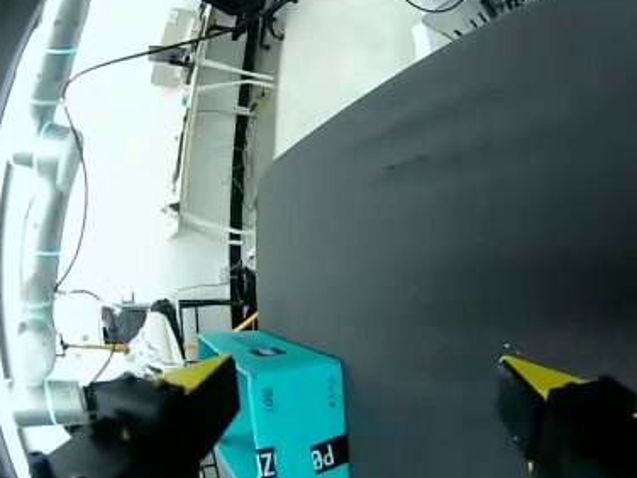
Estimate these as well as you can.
What distance separates pixel (149, 188) from the camera? Give it in inches. Digits only.
120.7
Not the pixel distance, the real one: how far is pixel (73, 321) from pixel (149, 188)? Give it in inches. Digits only.
55.8
I'd like the distance from the camera to pixel (517, 246). Give it in inches. Digits only.
11.6
